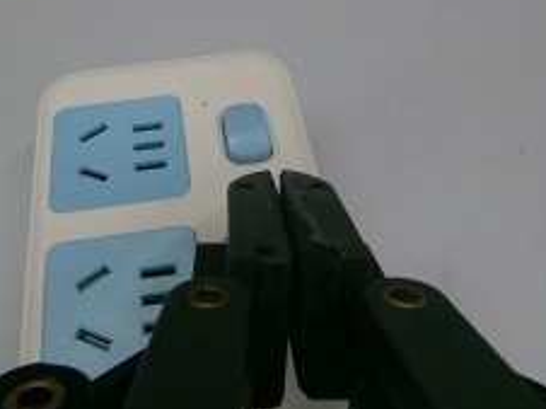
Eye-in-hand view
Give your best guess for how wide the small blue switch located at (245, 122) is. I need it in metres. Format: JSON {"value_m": 0.010}
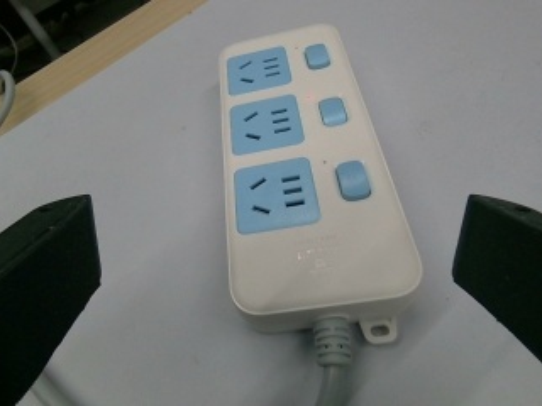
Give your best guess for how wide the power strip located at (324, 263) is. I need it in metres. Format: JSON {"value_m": 0.070}
